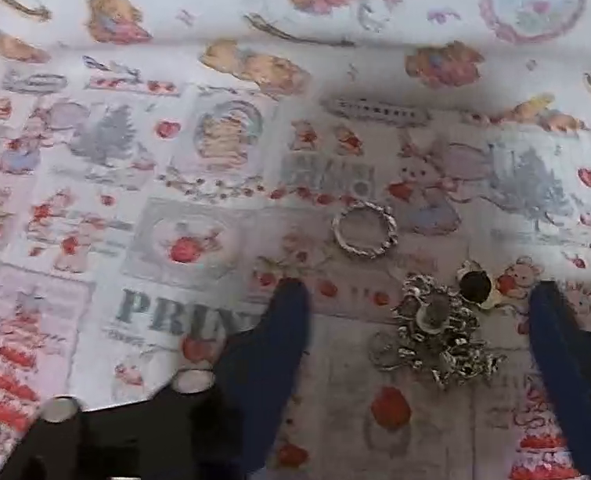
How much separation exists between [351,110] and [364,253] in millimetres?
62

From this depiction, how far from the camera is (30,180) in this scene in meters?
0.180

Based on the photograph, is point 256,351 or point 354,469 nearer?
point 256,351

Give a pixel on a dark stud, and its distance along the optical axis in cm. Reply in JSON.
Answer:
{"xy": [473, 283], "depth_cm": 14.8}

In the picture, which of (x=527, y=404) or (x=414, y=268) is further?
(x=414, y=268)

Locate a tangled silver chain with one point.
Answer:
[435,334]

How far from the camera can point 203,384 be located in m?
0.081

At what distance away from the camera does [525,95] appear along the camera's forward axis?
170 millimetres

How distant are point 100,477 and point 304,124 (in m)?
0.146

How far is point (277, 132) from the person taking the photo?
0.597 feet

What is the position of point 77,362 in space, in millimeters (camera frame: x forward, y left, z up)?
(139, 71, -40)

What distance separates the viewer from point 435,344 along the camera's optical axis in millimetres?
140

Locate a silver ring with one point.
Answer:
[365,230]

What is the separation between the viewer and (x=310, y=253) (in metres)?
0.156

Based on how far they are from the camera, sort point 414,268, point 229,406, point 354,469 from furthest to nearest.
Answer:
point 414,268 → point 354,469 → point 229,406

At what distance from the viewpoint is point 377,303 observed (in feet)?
0.482

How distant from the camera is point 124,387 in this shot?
135 mm

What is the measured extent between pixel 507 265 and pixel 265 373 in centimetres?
10.2

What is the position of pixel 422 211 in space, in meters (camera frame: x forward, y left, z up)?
(0.163, -0.044, 0.010)

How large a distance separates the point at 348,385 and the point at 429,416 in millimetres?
25
